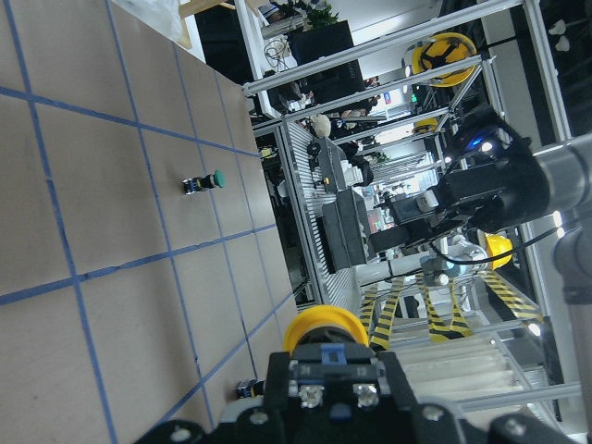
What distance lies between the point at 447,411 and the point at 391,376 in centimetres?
2.2

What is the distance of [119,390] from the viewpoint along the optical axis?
0.577 m

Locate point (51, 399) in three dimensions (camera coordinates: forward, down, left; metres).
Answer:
(0.472, 0.194, 0.273)

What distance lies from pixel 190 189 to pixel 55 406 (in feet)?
1.620

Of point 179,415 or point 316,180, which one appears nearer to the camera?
point 179,415

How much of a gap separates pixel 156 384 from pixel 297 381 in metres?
0.605

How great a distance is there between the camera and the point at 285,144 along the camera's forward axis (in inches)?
79.91

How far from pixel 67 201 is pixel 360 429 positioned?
0.565 metres

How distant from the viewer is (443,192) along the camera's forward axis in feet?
1.309

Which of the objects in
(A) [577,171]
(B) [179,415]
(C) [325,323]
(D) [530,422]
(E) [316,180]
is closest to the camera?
(D) [530,422]

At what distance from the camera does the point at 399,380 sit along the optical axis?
126mm

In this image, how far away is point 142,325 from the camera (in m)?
0.658

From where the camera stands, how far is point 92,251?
1.936 ft

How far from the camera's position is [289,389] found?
122 mm

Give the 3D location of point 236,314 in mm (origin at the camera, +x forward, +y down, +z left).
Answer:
(994, 209, 144)

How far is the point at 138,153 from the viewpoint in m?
0.755

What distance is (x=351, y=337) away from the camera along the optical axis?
0.577 ft

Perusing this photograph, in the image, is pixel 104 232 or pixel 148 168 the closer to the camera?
pixel 104 232

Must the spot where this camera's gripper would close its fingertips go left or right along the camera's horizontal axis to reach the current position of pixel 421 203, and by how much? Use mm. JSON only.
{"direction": "right", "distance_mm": 105}

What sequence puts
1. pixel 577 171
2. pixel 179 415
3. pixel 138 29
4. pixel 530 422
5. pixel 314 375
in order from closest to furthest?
pixel 530 422
pixel 314 375
pixel 577 171
pixel 179 415
pixel 138 29

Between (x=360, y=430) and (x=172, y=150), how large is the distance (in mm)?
843

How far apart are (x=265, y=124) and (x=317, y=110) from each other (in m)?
0.270

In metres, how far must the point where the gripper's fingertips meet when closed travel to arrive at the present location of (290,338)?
0.032

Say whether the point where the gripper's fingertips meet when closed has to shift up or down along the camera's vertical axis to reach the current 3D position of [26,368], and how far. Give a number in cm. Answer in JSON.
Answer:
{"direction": "down", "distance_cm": 9.6}

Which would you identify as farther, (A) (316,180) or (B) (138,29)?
(A) (316,180)

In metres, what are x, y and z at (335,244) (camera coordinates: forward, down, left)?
(2.181, 0.106, -0.187)

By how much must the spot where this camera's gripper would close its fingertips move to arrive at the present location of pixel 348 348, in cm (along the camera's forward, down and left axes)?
(-1.0, -1.4, -0.5)
